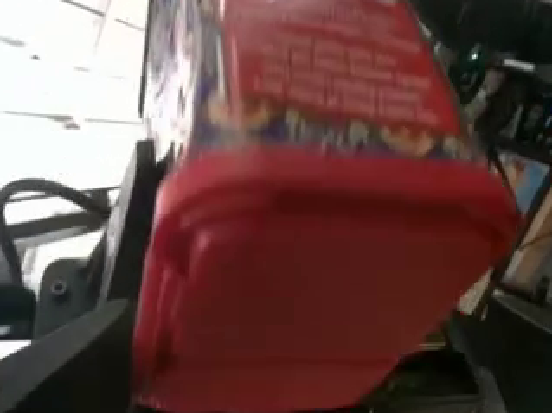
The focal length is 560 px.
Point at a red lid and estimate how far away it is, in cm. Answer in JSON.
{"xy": [319, 254], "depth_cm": 7.1}
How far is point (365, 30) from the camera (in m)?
0.079
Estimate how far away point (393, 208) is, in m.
0.066
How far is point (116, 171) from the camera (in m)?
3.616
